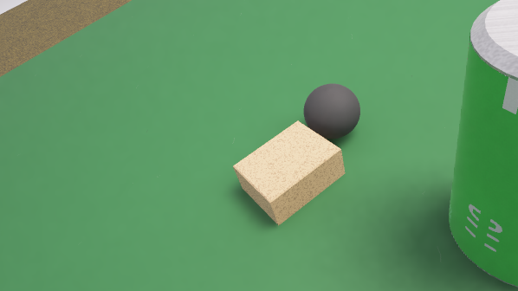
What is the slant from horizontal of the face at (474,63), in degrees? roughly 90 deg
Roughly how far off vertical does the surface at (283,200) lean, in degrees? roughly 0 deg
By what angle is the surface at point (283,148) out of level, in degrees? roughly 0 deg
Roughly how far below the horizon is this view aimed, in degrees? roughly 43 deg
